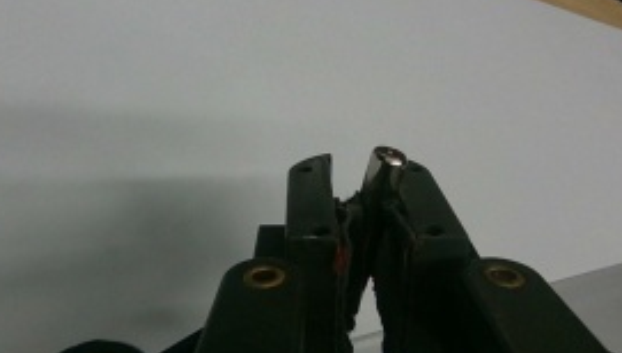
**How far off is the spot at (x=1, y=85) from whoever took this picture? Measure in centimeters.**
12.0 cm

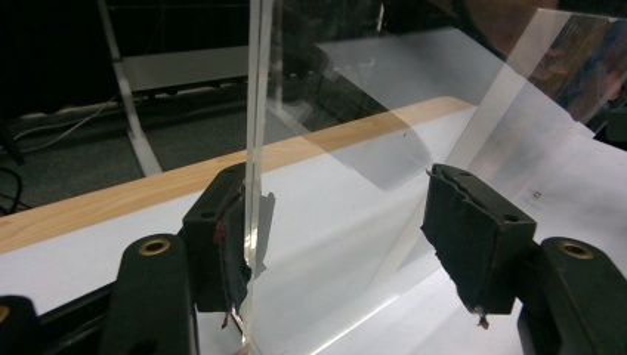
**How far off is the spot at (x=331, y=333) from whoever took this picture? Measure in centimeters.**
20.1 cm

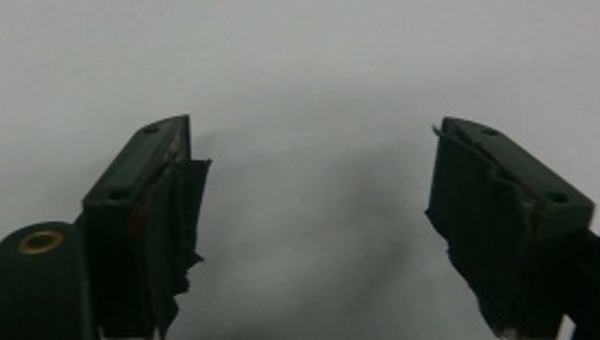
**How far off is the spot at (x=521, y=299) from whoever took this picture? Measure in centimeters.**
7.6 cm

